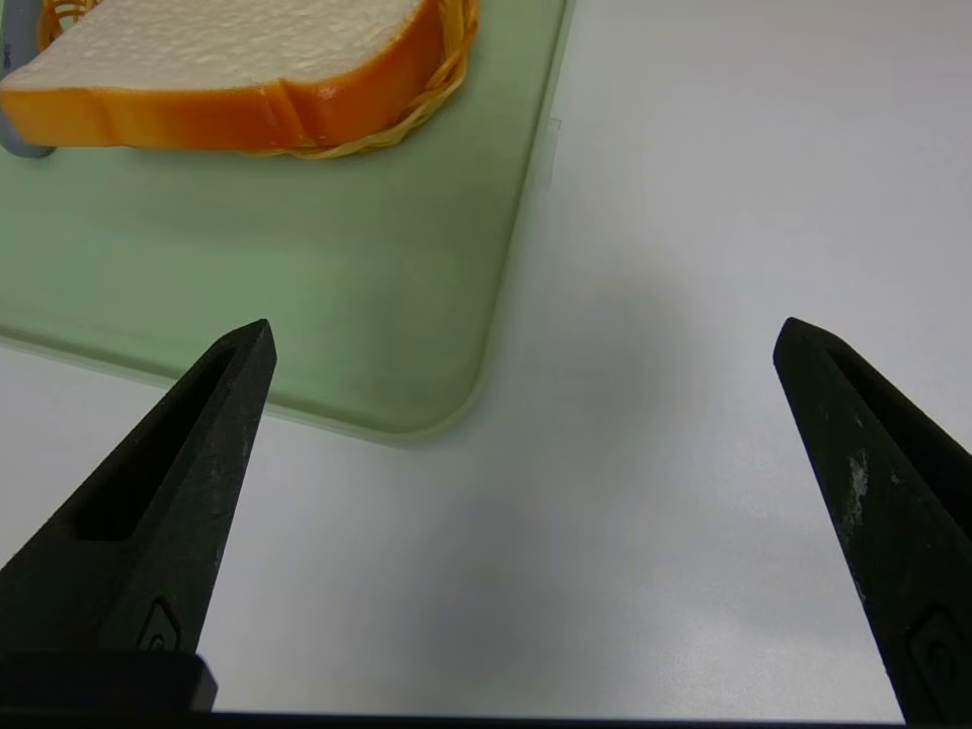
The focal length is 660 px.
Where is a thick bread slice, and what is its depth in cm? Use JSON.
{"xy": [174, 74], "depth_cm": 20.3}
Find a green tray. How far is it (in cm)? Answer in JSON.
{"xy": [134, 246], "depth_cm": 29.7}
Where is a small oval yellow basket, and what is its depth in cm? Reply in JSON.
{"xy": [444, 82], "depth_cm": 22.9}
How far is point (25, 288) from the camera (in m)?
0.307
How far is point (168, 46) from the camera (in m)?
0.214
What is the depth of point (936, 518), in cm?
7.4
